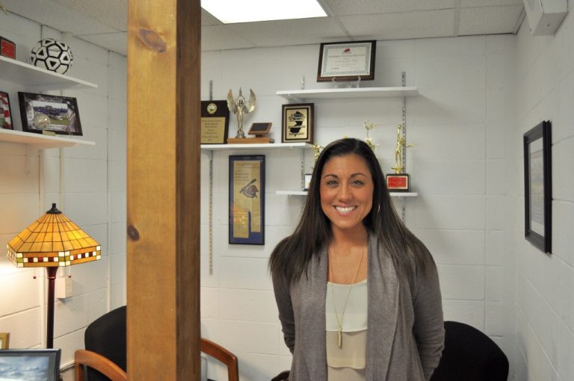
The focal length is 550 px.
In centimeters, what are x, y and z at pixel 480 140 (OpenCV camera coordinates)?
(111, -29, 313)

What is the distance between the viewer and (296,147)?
3.34 metres

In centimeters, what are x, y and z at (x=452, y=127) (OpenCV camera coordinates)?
(95, -36, 317)

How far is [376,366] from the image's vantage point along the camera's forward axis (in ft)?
5.53

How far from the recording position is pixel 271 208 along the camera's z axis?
3.46m

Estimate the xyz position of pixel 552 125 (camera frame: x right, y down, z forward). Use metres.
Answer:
(0.97, -0.24, 2.01)

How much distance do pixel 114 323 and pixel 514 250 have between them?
2208 mm

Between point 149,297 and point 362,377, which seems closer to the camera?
point 149,297

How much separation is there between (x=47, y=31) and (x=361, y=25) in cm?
168

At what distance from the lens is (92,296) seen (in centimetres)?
329

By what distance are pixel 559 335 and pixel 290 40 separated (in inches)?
86.0

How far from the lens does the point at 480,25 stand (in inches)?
115

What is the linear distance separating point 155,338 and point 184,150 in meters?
0.38

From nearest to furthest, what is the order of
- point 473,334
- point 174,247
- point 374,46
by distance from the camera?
point 174,247 → point 473,334 → point 374,46

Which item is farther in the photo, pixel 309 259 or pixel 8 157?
pixel 8 157

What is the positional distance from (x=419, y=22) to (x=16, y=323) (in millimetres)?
2575

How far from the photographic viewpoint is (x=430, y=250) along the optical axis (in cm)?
320

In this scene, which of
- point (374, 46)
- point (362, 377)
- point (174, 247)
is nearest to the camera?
point (174, 247)

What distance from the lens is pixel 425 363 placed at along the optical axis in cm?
189

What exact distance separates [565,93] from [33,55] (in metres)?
2.27

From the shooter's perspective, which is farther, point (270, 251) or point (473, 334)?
point (270, 251)

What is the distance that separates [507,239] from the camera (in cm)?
309

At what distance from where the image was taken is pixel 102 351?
2.70 m
